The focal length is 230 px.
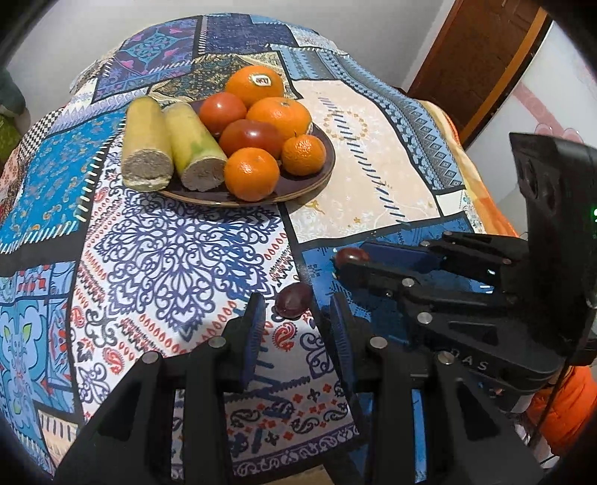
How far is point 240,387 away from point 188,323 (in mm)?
63

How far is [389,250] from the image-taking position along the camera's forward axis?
0.151 metres

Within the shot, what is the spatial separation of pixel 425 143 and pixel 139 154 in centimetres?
30.9

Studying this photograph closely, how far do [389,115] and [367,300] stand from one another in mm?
244

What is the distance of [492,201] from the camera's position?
0.863 ft

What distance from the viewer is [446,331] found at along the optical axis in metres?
0.077

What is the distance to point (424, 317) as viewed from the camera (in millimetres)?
87

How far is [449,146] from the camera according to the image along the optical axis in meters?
0.263

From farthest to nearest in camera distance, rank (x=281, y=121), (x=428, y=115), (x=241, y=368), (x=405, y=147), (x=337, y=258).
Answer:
(x=428, y=115), (x=405, y=147), (x=281, y=121), (x=337, y=258), (x=241, y=368)

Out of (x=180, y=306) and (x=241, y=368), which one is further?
(x=180, y=306)

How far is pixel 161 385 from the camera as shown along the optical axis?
0.054m

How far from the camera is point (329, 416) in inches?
3.80

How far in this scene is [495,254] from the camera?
0.117 metres

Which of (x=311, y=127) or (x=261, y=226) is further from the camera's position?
(x=311, y=127)

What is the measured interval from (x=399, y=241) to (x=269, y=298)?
119mm

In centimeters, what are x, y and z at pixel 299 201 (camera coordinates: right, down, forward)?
(0.0, -3.1, 18.2)

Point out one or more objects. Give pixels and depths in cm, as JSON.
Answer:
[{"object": "patterned tablecloth", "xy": [179, 246], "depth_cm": 13.7}]

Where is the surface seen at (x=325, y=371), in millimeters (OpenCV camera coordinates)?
(15, 74, 114)
